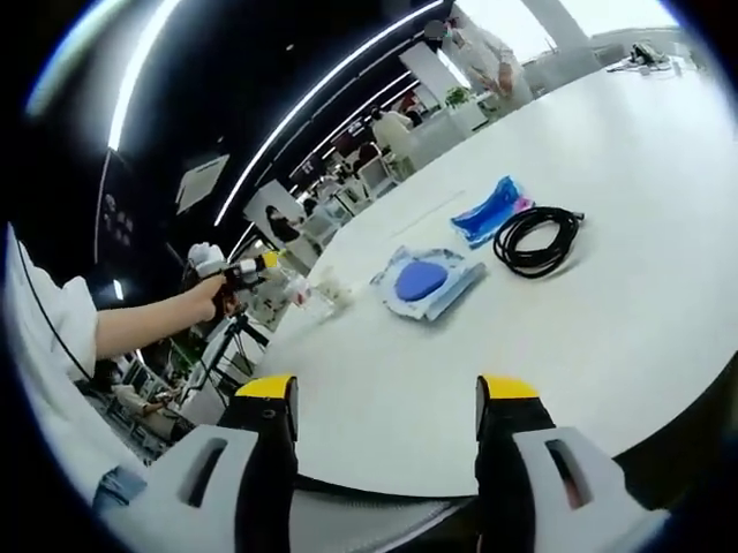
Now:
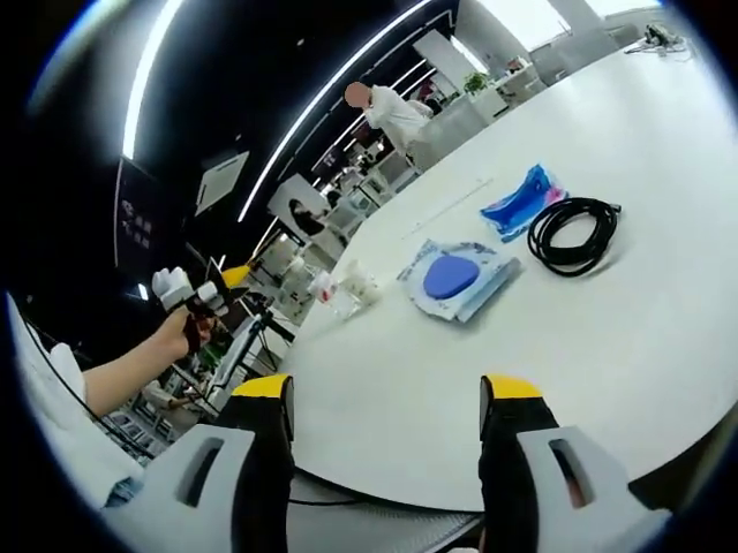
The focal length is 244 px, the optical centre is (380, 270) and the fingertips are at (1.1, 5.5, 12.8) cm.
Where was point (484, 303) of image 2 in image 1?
[451, 304]
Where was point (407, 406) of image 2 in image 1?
[380, 401]
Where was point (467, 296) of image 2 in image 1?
[435, 298]
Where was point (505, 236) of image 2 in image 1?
[473, 243]
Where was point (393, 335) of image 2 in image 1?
[366, 336]
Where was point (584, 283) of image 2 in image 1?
[545, 284]
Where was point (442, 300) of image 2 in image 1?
[411, 302]
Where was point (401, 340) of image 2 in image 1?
[374, 340]
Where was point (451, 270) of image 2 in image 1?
[421, 274]
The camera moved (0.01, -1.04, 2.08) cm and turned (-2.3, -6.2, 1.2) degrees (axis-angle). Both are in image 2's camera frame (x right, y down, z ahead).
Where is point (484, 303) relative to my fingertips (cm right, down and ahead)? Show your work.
Same point in image 1: (451, 304)
Lens distortion: too large to triangulate
Depth ≈ 27.2 cm
Right of the camera ≈ 12.5 cm
Down from the camera ≈ 4.0 cm
From the fingertips = (right, down, depth) - fingertips = (12.5, 4.0, 27.2) - (1.1, 5.5, 12.8) = (11.4, -1.5, 14.4) cm
Between the fingers? no
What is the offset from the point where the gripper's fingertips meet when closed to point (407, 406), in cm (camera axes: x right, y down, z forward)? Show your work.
Same point in image 1: (380, 401)
Lens distortion: too large to triangulate
Depth ≈ 24.4 cm
Right of the camera ≈ 3.1 cm
Down from the camera ≈ 15.4 cm
From the fingertips = (right, down, depth) - fingertips = (3.1, 15.4, 24.4) - (1.1, 5.5, 12.8) = (2.0, 9.9, 11.6) cm
Between the fingers? no
